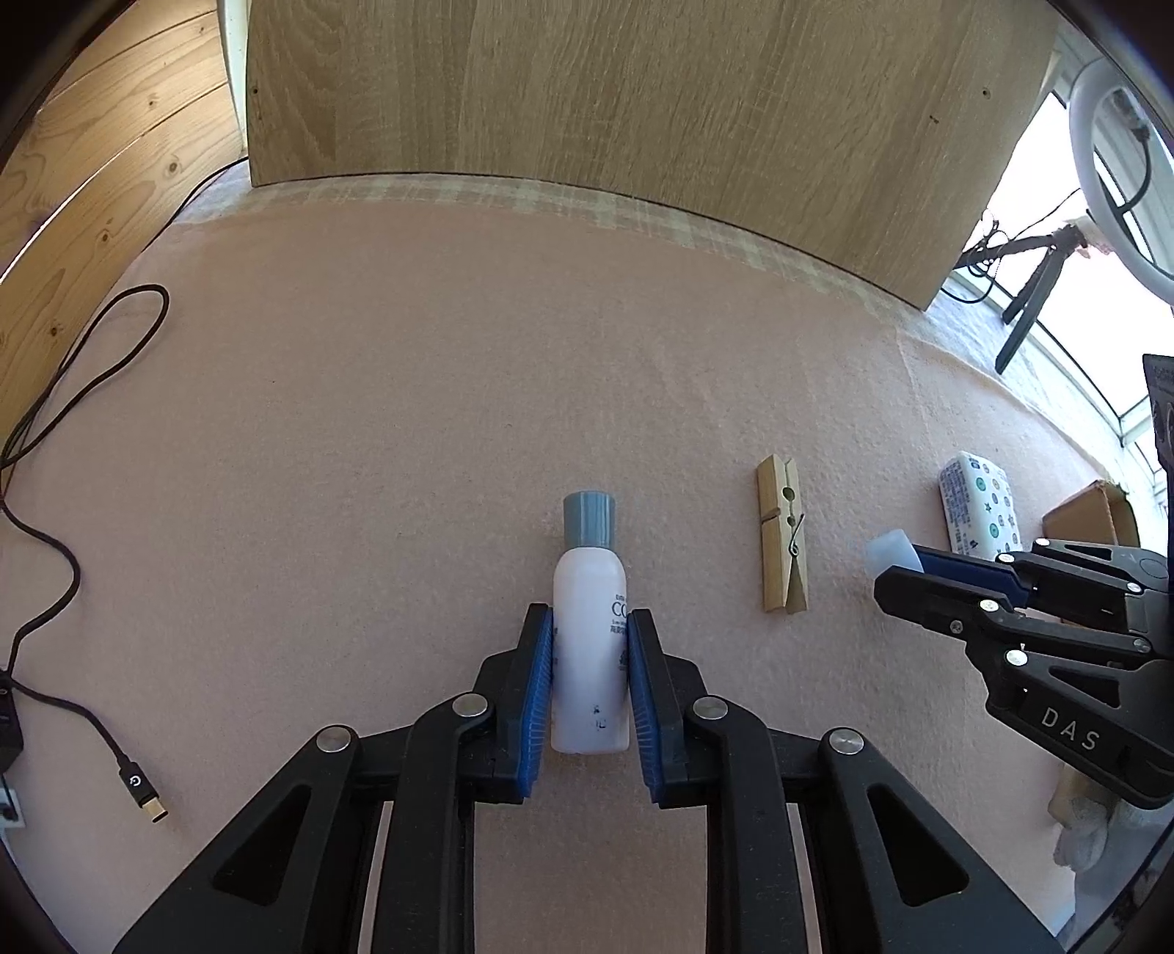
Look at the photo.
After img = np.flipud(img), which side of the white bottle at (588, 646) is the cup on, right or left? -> Right.
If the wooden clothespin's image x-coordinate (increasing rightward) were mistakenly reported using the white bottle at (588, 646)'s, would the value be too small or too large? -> Too small.
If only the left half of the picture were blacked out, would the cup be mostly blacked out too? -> No.
